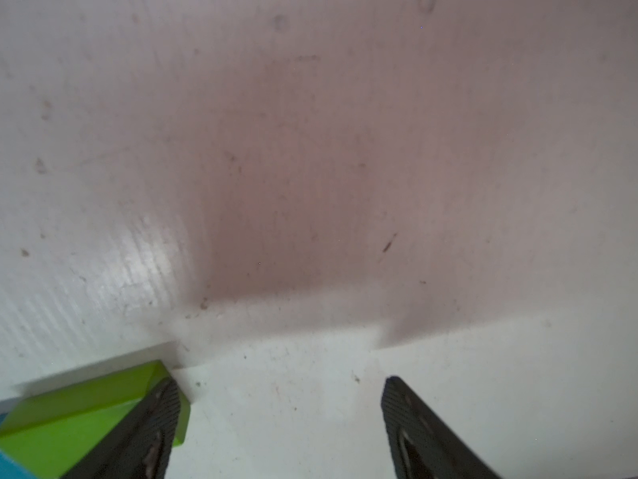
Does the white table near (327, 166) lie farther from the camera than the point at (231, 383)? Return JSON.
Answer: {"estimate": false}
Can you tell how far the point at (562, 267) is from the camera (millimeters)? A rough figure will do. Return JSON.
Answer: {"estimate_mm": 110}
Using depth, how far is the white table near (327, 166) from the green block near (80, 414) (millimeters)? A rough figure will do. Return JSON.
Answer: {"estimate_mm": 115}
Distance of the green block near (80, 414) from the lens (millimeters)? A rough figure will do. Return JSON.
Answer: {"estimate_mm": 84}
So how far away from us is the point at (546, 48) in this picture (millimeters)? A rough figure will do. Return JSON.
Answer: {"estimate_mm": 76}
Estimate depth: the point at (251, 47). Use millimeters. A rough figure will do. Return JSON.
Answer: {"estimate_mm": 61}
